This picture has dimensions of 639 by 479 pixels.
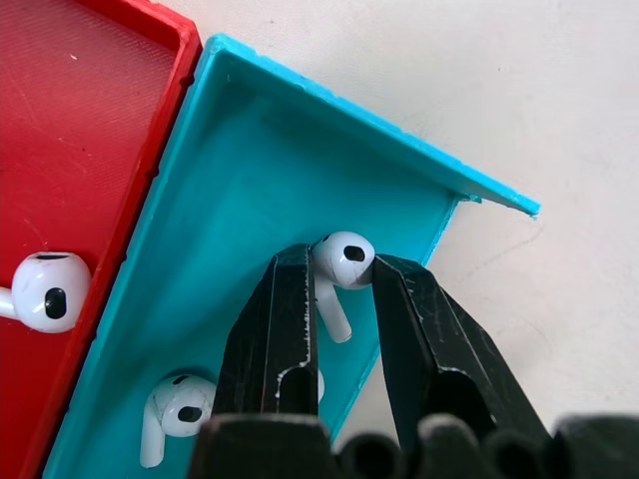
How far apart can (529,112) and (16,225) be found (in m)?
0.14

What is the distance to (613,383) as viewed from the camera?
5.66 inches

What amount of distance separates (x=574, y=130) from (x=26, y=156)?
0.478 ft

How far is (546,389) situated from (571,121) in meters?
0.09

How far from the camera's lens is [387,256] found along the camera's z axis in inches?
3.64

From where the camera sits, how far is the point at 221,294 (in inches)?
4.07

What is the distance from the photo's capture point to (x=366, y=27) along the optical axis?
98mm

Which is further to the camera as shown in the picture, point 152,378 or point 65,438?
point 152,378

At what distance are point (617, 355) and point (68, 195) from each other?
0.18 metres

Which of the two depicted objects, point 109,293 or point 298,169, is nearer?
point 109,293

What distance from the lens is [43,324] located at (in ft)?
0.28

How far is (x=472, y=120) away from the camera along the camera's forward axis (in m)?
0.11

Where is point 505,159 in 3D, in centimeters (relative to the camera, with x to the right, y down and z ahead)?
(5.6, -2.3, 11.3)

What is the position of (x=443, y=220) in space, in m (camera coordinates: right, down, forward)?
(0.037, -0.005, 0.112)

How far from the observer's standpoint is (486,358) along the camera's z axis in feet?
0.21

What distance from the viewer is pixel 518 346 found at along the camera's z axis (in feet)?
0.43

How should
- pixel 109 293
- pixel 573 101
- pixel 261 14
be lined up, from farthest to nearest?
pixel 573 101 > pixel 261 14 > pixel 109 293

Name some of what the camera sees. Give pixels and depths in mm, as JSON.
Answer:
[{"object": "shallow teal tray", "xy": [249, 169], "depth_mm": 97}, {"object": "tiny white earbud", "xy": [344, 262], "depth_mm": 90}]
